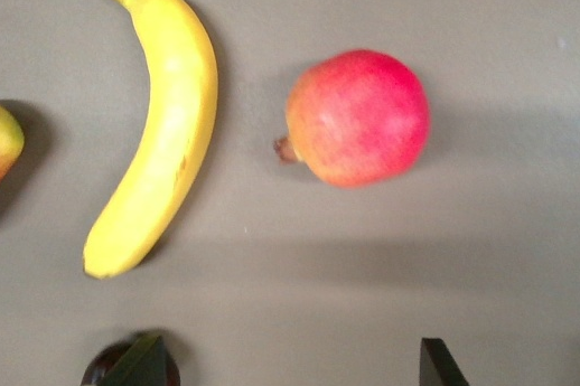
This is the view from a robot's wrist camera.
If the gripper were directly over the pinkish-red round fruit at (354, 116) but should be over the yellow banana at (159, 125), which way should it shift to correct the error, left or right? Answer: left
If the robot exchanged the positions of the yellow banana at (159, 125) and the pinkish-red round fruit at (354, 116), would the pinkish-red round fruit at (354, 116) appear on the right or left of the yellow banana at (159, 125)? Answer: left
